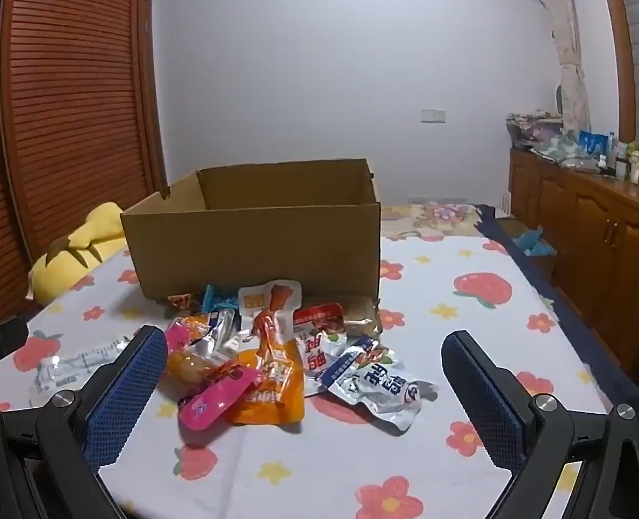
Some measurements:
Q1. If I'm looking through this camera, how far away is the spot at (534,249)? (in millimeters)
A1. 1600

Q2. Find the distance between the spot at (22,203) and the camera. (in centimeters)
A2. 65.0

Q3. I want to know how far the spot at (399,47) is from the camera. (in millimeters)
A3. 1797

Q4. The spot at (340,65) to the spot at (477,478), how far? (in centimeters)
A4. 223.3

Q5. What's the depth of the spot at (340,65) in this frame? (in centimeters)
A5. 189.8

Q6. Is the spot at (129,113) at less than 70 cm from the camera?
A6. no

